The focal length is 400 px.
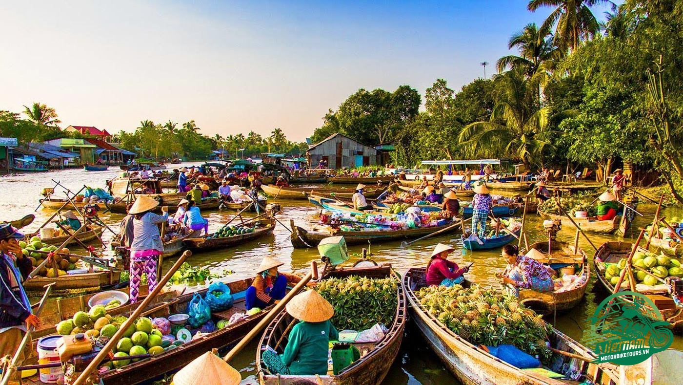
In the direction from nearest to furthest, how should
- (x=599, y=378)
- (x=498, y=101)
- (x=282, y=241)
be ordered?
(x=599, y=378)
(x=282, y=241)
(x=498, y=101)

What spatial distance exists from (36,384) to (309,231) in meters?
8.42

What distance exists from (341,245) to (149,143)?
74.5 meters

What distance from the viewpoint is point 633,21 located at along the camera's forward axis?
16.1m

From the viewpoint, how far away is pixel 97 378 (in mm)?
3783

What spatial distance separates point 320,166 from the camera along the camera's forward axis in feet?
126

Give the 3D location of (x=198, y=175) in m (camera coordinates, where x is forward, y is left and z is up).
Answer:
(27.84, 9.99, 1.21)

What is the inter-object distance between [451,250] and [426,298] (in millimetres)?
1212

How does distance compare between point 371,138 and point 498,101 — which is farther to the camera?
point 371,138

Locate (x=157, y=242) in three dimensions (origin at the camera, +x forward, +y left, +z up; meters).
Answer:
(6.50, 3.00, -0.82)

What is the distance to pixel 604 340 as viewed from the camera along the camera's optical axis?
2.91 meters

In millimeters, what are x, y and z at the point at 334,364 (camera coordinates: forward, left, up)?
(4527, 75, -1952)

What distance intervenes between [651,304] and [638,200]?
19.1 metres

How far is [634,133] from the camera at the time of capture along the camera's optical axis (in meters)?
19.2

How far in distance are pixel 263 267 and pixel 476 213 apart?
7.68 m

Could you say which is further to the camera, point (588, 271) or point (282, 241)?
point (282, 241)

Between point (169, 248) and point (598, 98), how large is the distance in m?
21.6

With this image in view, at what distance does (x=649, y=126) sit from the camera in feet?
58.0

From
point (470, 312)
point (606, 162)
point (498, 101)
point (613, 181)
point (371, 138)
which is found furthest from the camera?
point (371, 138)

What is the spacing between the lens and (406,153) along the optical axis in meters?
38.1

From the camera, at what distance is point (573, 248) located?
30.8ft

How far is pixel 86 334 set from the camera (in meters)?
4.40
